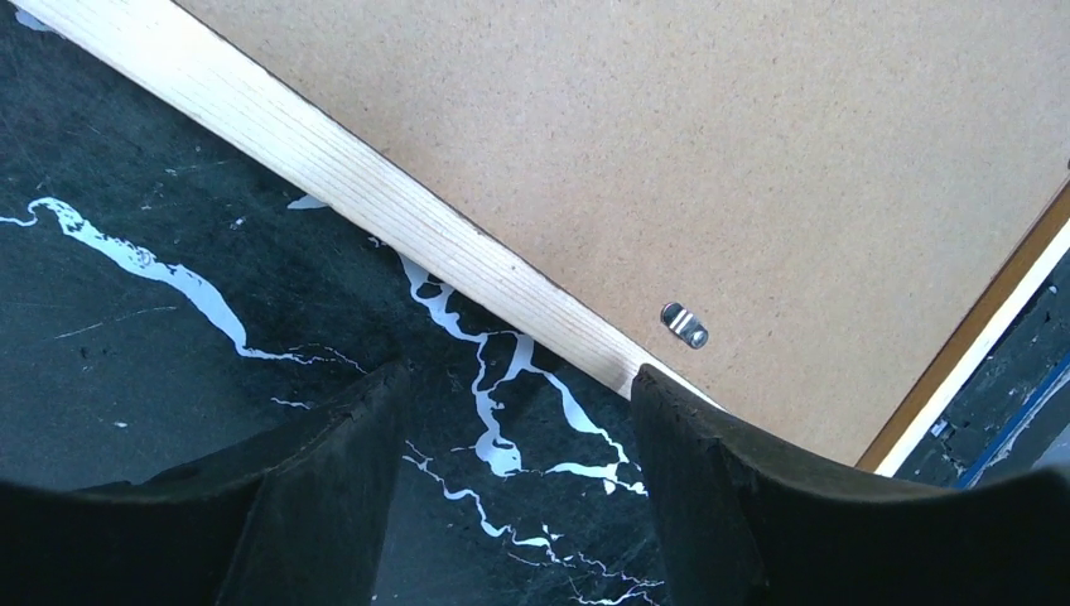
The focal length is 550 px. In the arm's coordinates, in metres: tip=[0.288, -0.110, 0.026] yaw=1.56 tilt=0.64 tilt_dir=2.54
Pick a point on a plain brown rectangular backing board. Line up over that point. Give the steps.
Plain brown rectangular backing board: at (774, 163)
Spot straight below the gripper: (499, 354)
Offset right in the image ≈ 0.084 m
Offset up in the image ≈ 0.053 m
Image right, in the arm's axes = (cos(yaw), sin(yaw)) = (cos(1.56), sin(1.56)) = (0.011, 1.000)
Image up, in the arm's axes = (-sin(yaw), cos(yaw)) = (-1.000, 0.011)
Move = offset right * image right + offset up * image up = 0.084 * (0.011, 1.000) + 0.053 * (-1.000, 0.011) = (-0.052, 0.085) m
Target = tip + move = (0.288, -0.110) + (-0.052, 0.085) = (0.236, -0.025) m
Distance to move = sqrt((-0.052)^2 + 0.085^2) = 0.100 m
Already lined up (within 0.02 m)? 0.100 >= 0.02, so no
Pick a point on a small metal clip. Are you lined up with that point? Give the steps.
Small metal clip: at (678, 318)
Spot straight below the gripper: (499, 354)
Offset right in the image ≈ 0.055 m
Offset up in the image ≈ 0.007 m
Image right, in the arm's axes = (cos(yaw), sin(yaw)) = (cos(1.56), sin(1.56)) = (0.011, 1.000)
Image up, in the arm's axes = (-sin(yaw), cos(yaw)) = (-1.000, 0.011)
Move = offset right * image right + offset up * image up = 0.055 * (0.011, 1.000) + 0.007 * (-1.000, 0.011) = (-0.006, 0.055) m
Target = tip + move = (0.288, -0.110) + (-0.006, 0.055) = (0.282, -0.055) m
Distance to move = sqrt((-0.006)^2 + 0.055^2) = 0.055 m
Lined up (within 0.02 m)? 0.055 >= 0.02, so no
